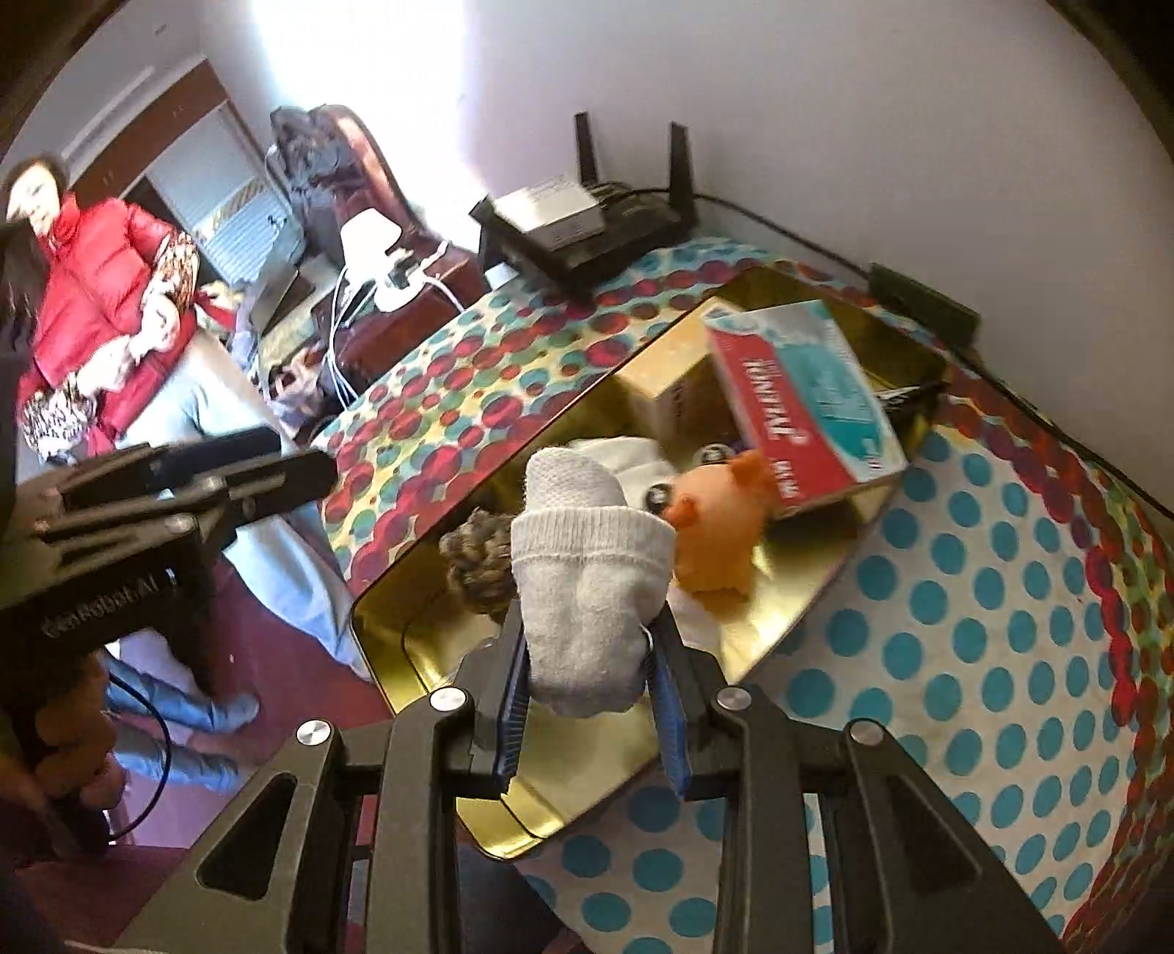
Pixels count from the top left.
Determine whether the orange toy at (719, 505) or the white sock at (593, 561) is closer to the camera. The closer one is the white sock.
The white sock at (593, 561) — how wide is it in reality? Just about 37 millimeters.
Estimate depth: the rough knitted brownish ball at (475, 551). Maybe 200 millimeters.
